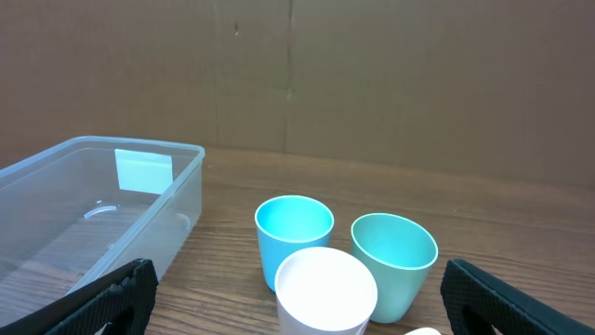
Q1. Were the container near column 99, row 196 exchanged with an item placed at the very middle of the picture, in which direction, left or right, would the container near column 99, row 196 be carried?
A1. right

Q2. Splitting the picture with one vertical line so the teal cup near column 393, row 245 and the blue cup near column 294, row 220 land on different sides, which side gets the teal cup near column 393, row 245: right or left?
A2. right

Q3. Does nudging the teal cup near column 393, row 245 toward the left edge of the picture mean closing in on the blue cup near column 294, row 220 sideways?
A3. yes

